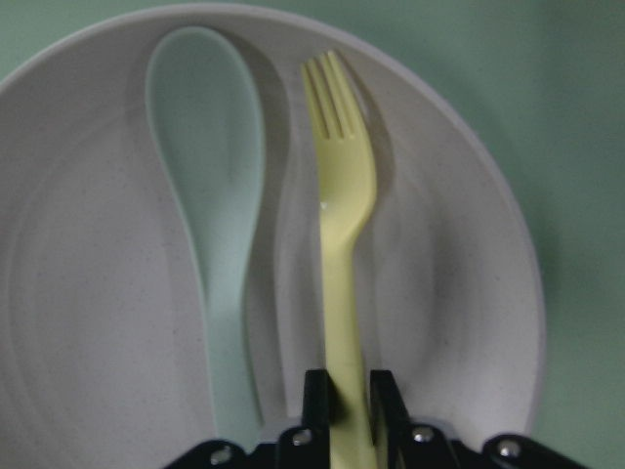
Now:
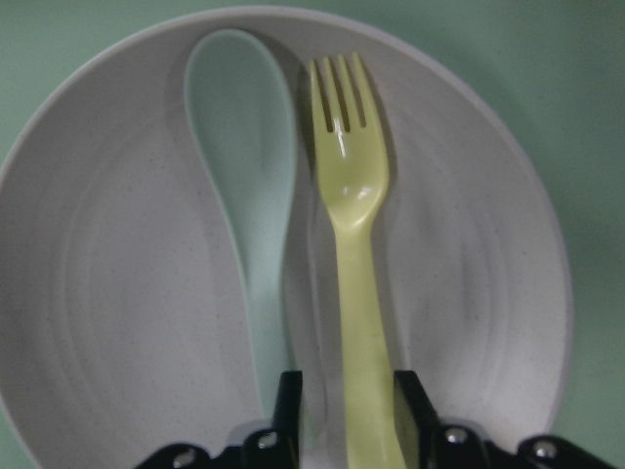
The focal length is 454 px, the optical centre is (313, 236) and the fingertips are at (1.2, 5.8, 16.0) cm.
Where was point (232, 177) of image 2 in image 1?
[196, 185]
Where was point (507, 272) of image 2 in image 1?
[480, 297]
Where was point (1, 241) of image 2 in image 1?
out of view
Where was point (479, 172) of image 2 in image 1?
[455, 193]
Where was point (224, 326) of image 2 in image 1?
[180, 343]
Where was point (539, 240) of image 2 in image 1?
[514, 267]
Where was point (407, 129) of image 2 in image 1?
[383, 144]
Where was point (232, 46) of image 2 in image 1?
[199, 45]
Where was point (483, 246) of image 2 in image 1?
[457, 269]
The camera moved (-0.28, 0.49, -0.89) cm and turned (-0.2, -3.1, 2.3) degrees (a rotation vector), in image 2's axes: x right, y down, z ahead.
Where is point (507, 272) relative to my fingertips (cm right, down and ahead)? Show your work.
In image 1: (480, 297)
Lens distortion: small
Without the rotation = (480, 297) rotated by (0.2, 3.1, -2.3) degrees = (511, 289)
Disparity in y = 289 - 272 = 17 px
Pixels from centre = 289 - 236 = 53 px
Depth = (focal length × move down - pixels from centre × move ahead) / disparity = (454 × 0.49 - 53 × (-0.89)) / 17 = (222.46 - (-47.17)) / 17 = 269.63 / 17 = 15.9 cm
Right of the camera = (x - centre x) × depth / focal length = (507 - 313) × 15.9 / 454 = 6.8 cm
Down from the camera = (y - centre y) × depth / focal length = (272 - 236) × 15.9 / 454 = 1.3 cm
From the fingertips = (right, down, depth) - fingertips = (6.8, 1.3, 15.9) - (1.2, 5.8, 16.0) = (5.6, -4.5, -0.1) cm
Between the fingers? no
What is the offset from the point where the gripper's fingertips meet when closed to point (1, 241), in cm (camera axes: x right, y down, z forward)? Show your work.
In image 1: out of view, so can't triangulate
Depth by eye ≈ 15.8 cm
Right of the camera = (x - centre x) × depth / focal length = (1 - 313) × 15.8 / 454 = -10.9 cm
Down from the camera = (y - centre y) × depth / focal length = (241 - 236) × 15.8 / 454 = 0.2 cm
From the fingertips = (right, down, depth) - fingertips = (-10.9, 0.2, 15.8) - (1.2, 5.8, 16.0) = (-12.1, -5.6, -0.2) cm
Between the fingers? no
